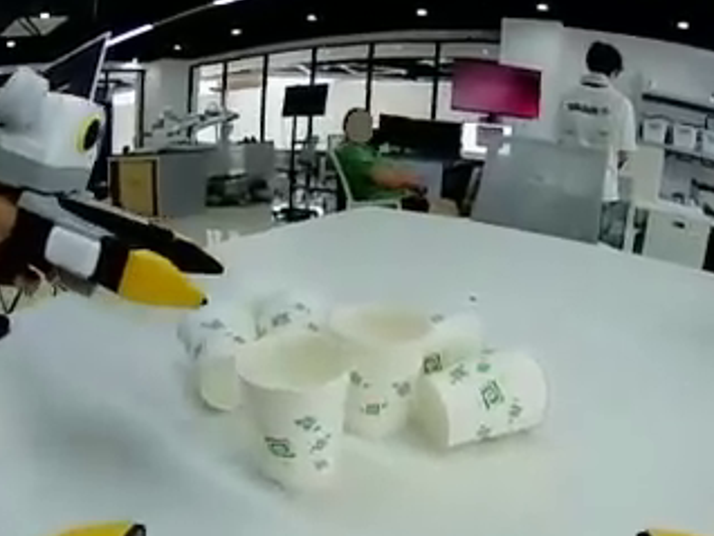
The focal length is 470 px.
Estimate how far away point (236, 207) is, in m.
5.051
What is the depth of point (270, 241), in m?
0.910
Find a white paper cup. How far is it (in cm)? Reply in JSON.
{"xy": [380, 337], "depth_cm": 34.0}
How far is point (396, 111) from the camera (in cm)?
520.4
